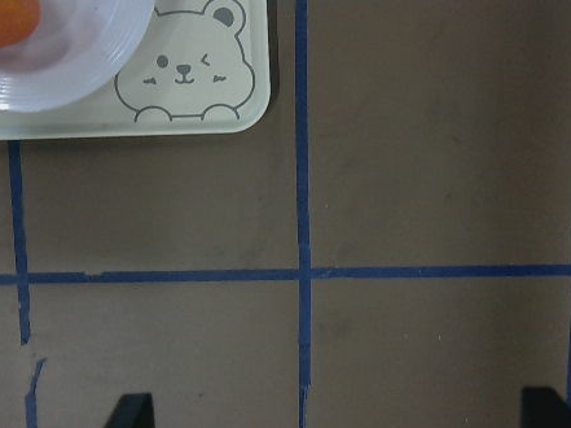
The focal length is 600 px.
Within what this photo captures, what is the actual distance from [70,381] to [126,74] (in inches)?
10.72

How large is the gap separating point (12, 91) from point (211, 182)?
7.02 inches

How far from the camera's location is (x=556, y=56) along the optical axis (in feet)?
1.623

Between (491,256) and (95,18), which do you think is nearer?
(95,18)

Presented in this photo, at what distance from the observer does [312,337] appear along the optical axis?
536mm

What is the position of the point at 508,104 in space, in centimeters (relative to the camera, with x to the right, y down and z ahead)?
(18.7, -9.2, 50.1)

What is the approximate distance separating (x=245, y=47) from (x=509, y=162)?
0.798ft

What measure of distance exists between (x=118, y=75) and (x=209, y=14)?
0.092m

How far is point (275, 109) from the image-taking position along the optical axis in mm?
504

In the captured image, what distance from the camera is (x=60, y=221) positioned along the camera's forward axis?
0.518m

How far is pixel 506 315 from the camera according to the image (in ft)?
1.744

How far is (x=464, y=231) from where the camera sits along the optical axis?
1.705 ft

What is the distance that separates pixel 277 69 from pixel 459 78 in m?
0.152

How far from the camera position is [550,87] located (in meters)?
0.499

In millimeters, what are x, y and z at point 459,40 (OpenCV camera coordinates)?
(144, -143, 493)

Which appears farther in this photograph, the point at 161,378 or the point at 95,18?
the point at 161,378

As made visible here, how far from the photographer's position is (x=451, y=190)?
51.4cm

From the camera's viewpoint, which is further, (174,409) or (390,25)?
(174,409)

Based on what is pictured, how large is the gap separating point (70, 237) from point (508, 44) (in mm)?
404

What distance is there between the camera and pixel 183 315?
53.1cm

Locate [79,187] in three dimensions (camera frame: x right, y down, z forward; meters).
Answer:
(-0.176, -0.023, 0.514)
